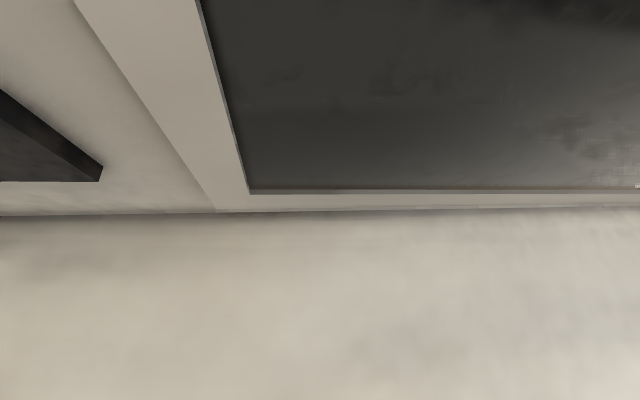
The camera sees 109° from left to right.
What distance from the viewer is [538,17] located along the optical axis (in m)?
0.101

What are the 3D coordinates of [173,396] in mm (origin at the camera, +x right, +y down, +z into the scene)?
(-152, 204, 237)

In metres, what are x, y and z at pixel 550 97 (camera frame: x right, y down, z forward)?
(0.148, -0.066, 0.147)

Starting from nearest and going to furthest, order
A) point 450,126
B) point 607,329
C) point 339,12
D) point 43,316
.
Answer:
point 339,12 → point 450,126 → point 43,316 → point 607,329

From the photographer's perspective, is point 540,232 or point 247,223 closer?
point 247,223

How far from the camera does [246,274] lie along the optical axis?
0.294 metres

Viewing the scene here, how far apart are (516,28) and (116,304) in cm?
40.7

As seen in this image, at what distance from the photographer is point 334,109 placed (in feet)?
0.465

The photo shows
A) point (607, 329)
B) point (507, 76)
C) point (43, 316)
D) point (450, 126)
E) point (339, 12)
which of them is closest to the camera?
point (339, 12)

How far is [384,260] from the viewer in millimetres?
332

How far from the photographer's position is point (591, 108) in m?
0.160

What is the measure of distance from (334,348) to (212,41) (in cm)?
31.3

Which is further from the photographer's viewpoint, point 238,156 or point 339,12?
point 238,156

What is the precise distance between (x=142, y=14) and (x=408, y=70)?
0.385 ft

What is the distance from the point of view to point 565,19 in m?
0.103

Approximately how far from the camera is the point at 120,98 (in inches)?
5.38

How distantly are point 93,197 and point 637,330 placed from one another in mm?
774

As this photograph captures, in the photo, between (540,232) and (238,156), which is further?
(540,232)

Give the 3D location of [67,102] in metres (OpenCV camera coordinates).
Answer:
(-0.150, -0.058, 0.136)

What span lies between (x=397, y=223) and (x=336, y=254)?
0.367ft

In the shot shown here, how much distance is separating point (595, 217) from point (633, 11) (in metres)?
0.519

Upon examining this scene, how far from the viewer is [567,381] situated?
1.009ft

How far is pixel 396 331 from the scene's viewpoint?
297mm
